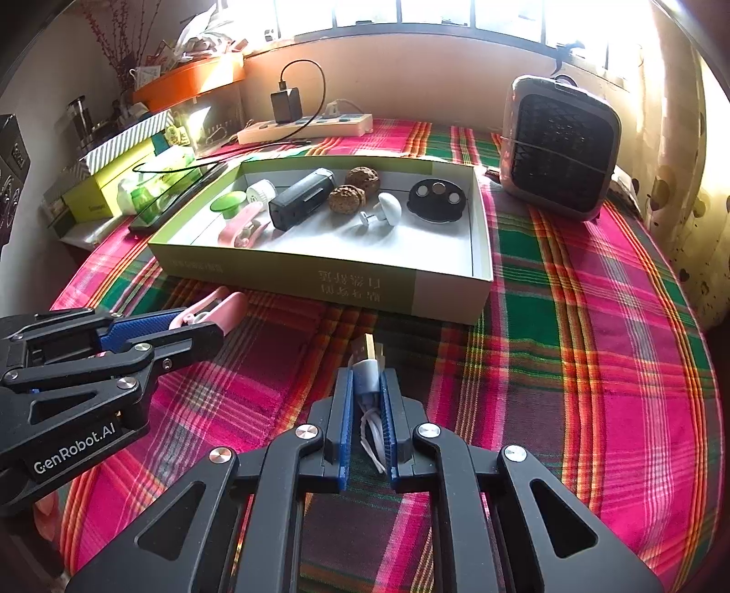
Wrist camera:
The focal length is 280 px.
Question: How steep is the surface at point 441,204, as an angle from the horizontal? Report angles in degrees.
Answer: 31 degrees

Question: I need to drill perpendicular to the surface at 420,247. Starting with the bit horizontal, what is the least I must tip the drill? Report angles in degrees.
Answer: 88 degrees

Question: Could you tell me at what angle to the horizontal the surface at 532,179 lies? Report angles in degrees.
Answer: 87 degrees

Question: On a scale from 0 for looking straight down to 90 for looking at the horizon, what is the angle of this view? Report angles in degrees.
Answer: 42 degrees

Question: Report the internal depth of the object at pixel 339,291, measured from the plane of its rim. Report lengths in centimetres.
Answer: 3.5 cm

